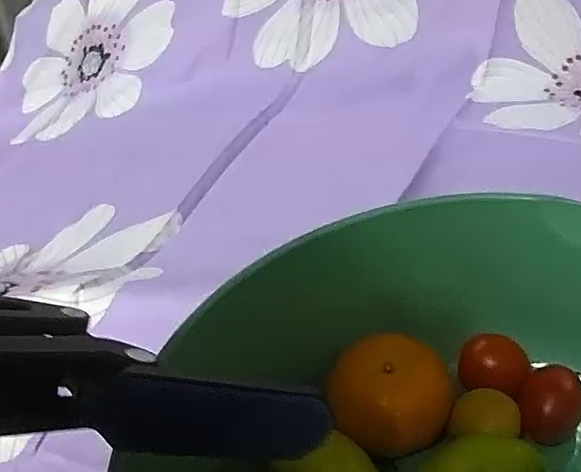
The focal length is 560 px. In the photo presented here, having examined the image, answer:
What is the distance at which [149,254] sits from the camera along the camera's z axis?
0.35 m

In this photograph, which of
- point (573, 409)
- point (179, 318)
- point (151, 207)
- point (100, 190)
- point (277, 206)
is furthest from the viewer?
point (100, 190)

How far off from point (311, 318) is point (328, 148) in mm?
242

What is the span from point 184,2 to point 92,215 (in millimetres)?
314

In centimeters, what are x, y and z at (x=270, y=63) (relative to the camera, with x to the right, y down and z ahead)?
(-2.8, -18.2, 57.0)

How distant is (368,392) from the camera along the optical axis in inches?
7.08

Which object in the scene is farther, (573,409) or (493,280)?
(493,280)

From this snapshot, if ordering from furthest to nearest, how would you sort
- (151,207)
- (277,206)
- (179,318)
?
(151,207)
(277,206)
(179,318)

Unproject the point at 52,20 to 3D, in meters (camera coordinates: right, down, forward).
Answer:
(-0.340, -0.312, 0.684)

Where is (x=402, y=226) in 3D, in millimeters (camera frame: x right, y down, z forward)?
(40, -4, 200)

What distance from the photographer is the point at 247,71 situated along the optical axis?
57.6 centimetres

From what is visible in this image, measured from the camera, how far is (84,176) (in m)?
0.50

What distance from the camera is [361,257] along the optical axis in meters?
0.20

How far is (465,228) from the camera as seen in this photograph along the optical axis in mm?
198

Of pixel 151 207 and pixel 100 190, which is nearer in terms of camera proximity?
pixel 151 207

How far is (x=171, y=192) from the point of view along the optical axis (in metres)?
0.42

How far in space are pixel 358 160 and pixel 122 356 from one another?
11.85 inches

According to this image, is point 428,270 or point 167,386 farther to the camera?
point 428,270

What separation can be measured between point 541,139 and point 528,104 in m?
0.08

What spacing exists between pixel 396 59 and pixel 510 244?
367mm

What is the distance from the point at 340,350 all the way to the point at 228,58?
1.513 ft

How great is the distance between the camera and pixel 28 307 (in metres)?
0.13

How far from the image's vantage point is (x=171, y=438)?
111 mm
